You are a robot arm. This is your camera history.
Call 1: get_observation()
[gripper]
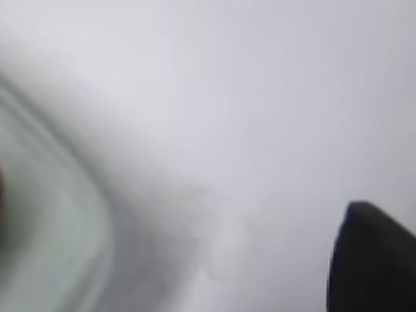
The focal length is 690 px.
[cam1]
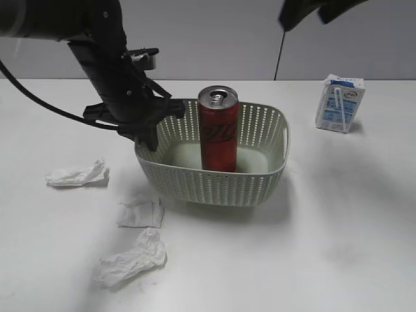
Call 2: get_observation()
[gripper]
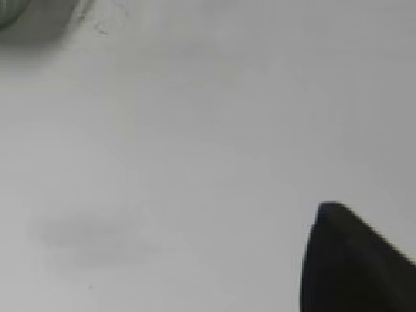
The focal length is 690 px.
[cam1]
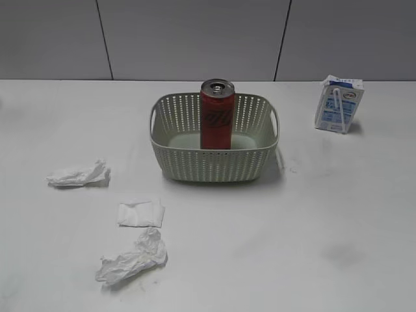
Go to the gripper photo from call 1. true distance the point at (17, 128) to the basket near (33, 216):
5 cm
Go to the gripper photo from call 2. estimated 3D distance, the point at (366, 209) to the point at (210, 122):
10 cm
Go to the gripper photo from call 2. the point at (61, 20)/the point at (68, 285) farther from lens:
the point at (61, 20)
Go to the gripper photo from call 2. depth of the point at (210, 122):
41 cm
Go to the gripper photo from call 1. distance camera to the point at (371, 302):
11 cm
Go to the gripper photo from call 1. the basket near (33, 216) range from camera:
39 cm
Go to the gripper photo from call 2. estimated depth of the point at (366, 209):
39 cm
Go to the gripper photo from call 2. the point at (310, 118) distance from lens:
42 cm
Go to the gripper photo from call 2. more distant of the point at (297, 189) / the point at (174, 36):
the point at (174, 36)
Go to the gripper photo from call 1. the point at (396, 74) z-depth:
40 cm
